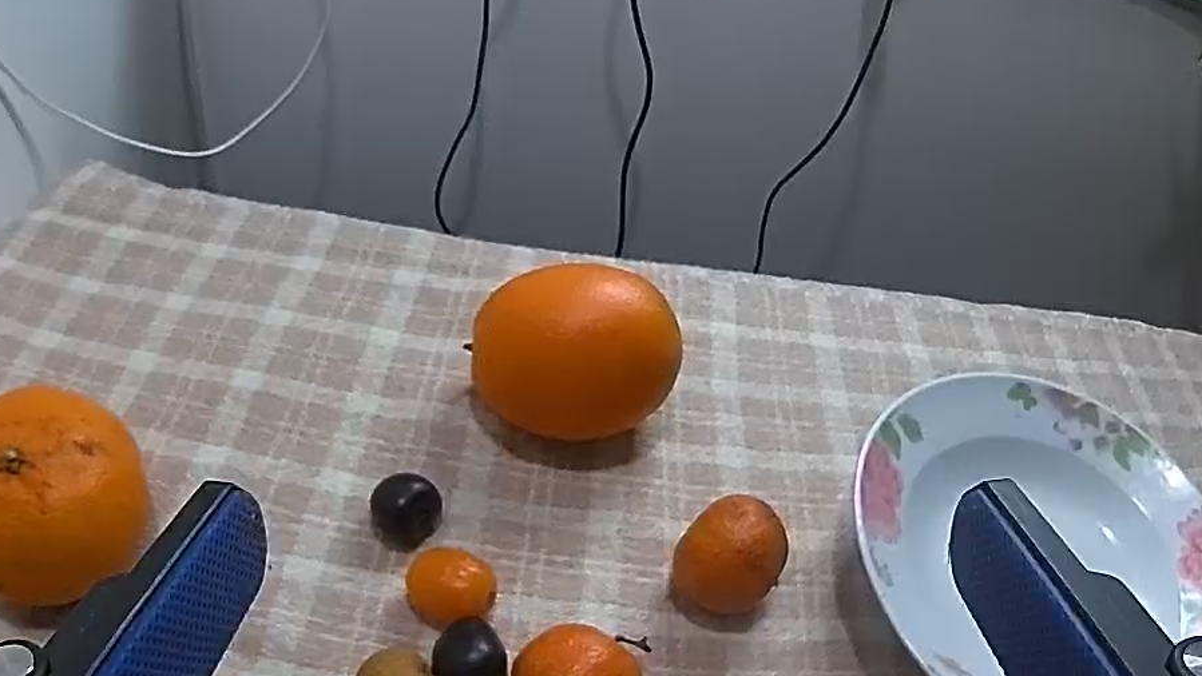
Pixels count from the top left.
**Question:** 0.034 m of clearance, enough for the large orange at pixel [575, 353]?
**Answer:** no

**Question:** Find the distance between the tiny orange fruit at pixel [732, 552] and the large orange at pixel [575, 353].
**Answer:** Roughly 0.084 m.

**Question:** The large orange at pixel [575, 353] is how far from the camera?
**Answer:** 0.275 m.

